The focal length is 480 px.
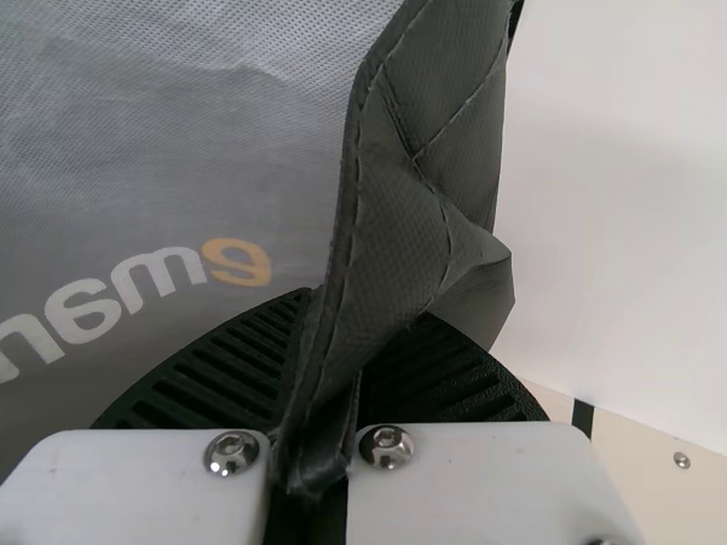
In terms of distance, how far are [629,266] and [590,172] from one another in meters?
0.080

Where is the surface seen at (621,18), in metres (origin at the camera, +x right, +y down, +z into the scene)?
(0.114, -0.113, 0.206)

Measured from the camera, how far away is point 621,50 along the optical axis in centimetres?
21.5

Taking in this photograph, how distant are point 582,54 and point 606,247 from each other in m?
0.129

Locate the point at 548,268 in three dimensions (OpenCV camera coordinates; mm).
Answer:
(132, -3, 337)

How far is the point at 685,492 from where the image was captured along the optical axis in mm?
394

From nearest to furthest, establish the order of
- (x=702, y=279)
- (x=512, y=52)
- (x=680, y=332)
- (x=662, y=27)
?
(x=662, y=27) < (x=512, y=52) < (x=702, y=279) < (x=680, y=332)

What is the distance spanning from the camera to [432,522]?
0.059m

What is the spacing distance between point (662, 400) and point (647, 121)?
27.0 cm

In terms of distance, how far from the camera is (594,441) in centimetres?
41.6

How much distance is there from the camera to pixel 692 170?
0.243m

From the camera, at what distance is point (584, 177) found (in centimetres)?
27.1

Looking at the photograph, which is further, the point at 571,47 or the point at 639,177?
the point at 639,177

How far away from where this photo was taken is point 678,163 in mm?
244

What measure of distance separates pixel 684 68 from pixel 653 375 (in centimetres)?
25.9

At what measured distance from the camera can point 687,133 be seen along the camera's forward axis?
23.1 cm

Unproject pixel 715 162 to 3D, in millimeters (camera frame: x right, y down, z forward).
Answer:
(179, -56, 236)

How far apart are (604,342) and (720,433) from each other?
5.65 inches

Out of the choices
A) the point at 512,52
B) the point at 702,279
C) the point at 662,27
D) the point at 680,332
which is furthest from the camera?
the point at 680,332

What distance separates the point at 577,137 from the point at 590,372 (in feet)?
0.775

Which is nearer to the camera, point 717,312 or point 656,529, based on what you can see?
point 717,312

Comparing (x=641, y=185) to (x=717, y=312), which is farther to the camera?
(x=717, y=312)

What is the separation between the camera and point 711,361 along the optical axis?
34.2 cm
